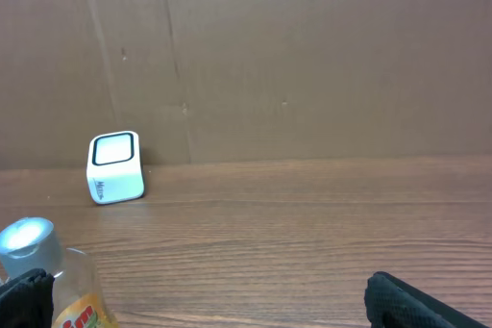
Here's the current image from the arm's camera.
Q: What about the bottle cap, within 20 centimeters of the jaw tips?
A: Yep.
